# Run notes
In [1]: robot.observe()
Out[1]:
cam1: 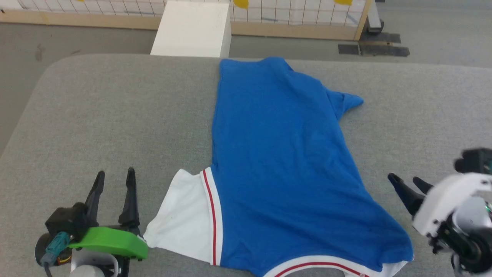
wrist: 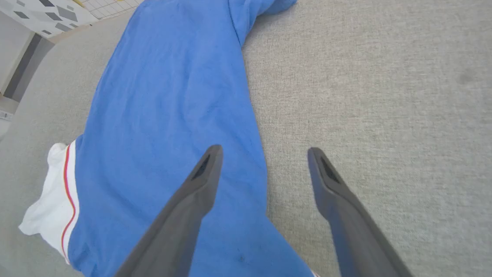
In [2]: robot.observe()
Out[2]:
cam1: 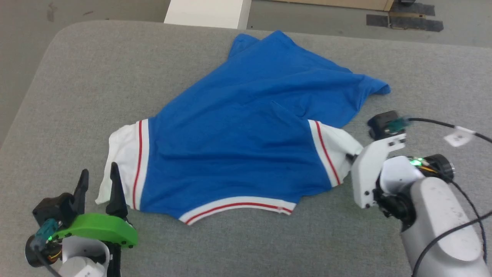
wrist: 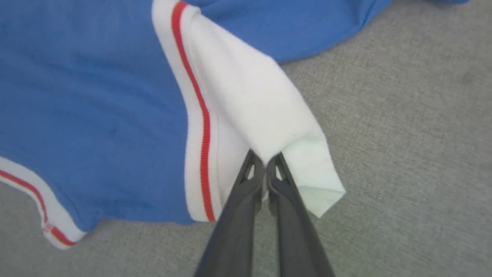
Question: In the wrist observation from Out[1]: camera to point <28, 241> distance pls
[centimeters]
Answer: approx. 32.8 cm

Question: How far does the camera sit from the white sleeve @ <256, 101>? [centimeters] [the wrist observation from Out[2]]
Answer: approx. 10.7 cm

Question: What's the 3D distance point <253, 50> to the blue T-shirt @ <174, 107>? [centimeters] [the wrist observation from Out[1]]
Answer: approx. 11.2 cm

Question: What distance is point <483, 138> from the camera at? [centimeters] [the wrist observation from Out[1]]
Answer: approx. 14.1 cm

